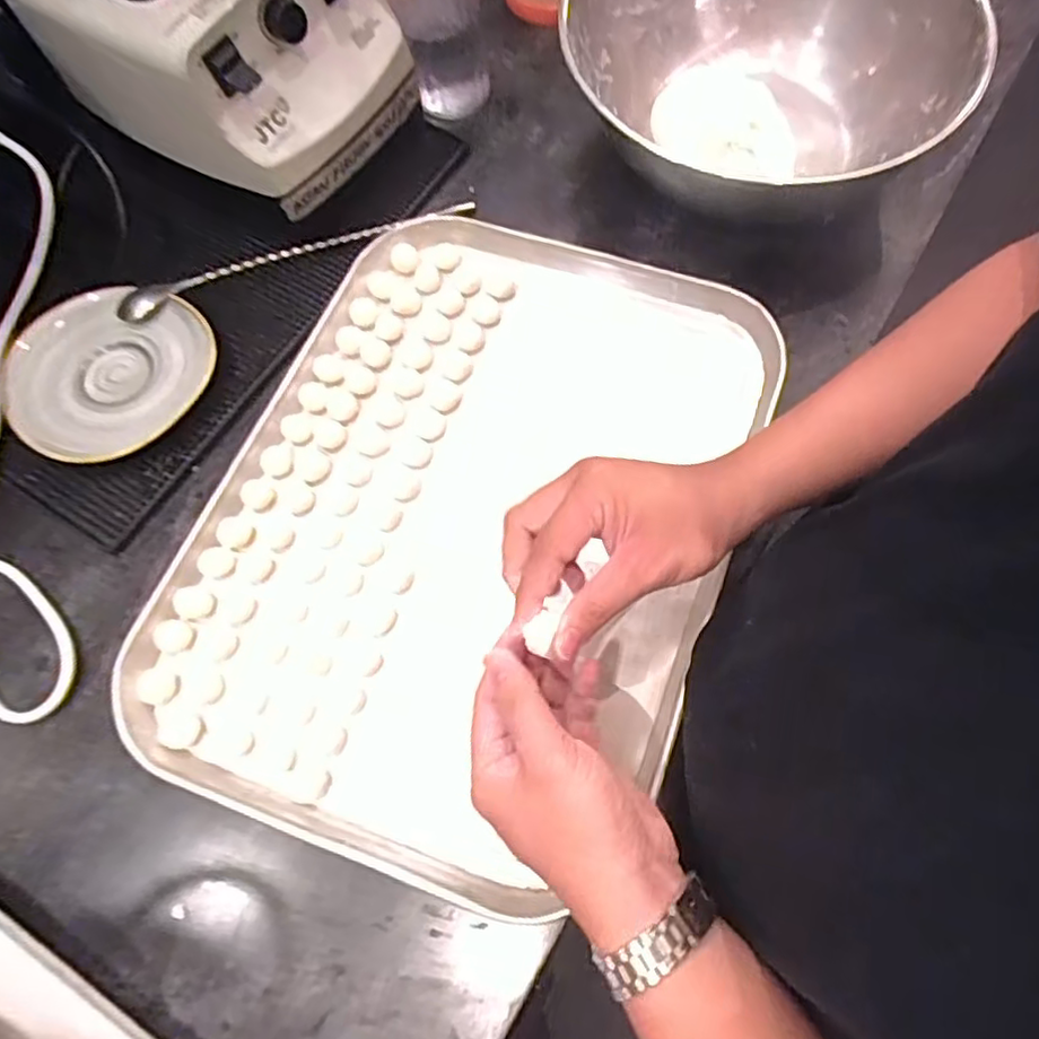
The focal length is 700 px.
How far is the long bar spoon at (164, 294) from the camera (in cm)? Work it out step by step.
Opposite edges: (116, 315), (469, 200)
True span across the view ≈ 30.6 cm
Span in pixels = √((469 - 116)² + (315 - 200)²) = 371 px
Distance = focal length · true span / span in pixels = 700 · 30.6 / 371 = 57.7 cm
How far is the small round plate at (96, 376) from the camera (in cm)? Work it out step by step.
Opposite edges: (1, 373), (214, 373)
True span across the view ≈ 16.3 cm
Span in pixels = 214 - 1 = 213 px
Distance = focal length · true span / span in pixels = 700 · 16.3 / 213 = 53.6 cm
